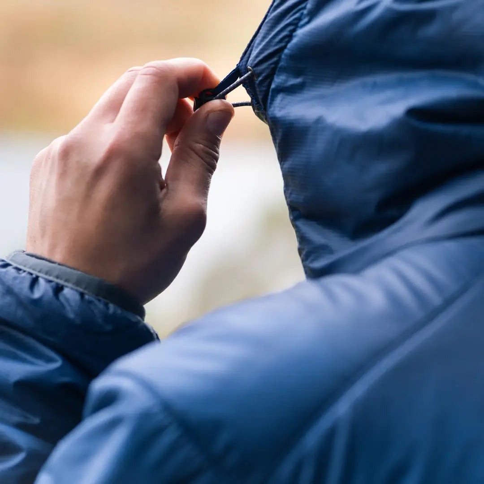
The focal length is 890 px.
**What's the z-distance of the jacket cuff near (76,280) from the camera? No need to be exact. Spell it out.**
Five hundred forty millimetres

